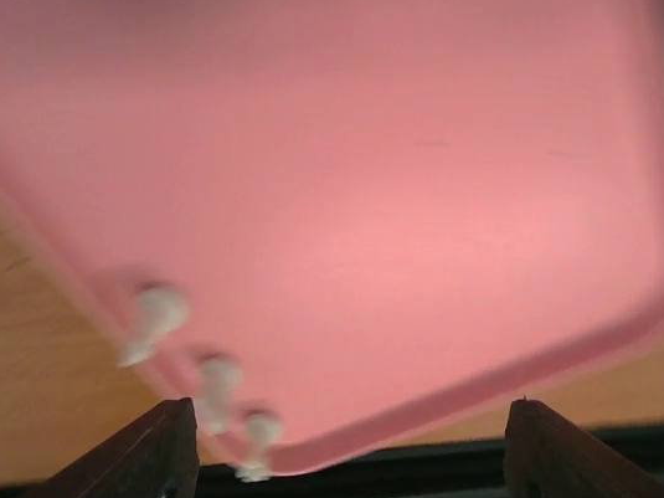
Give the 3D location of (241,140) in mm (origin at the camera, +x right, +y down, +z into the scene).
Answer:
(-32, -38, 172)

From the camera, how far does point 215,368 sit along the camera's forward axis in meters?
0.213

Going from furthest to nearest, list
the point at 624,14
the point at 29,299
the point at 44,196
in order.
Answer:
the point at 29,299, the point at 44,196, the point at 624,14

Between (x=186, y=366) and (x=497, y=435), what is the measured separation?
0.512 ft

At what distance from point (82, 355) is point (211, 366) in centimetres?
5.8

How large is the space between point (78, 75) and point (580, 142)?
17.4cm

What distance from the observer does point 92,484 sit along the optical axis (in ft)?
0.207

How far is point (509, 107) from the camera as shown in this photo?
0.544 ft

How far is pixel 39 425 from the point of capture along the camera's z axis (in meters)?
0.235

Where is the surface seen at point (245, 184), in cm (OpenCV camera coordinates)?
(-3.2, -2.4, 17.9)

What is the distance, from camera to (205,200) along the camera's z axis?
0.596ft

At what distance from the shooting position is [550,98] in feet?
0.539

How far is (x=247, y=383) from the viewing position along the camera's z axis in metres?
0.221

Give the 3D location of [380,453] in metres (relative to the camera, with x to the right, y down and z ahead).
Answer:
(0.025, 0.106, 0.249)

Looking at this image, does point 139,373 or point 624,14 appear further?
point 139,373

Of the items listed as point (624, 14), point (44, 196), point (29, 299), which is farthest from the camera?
point (29, 299)

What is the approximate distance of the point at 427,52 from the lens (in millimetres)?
158

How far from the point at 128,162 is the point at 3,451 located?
17.4 cm

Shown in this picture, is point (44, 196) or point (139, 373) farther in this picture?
point (139, 373)

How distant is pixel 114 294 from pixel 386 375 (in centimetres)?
12.1

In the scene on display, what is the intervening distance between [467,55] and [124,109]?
11.6cm

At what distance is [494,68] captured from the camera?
0.160 meters
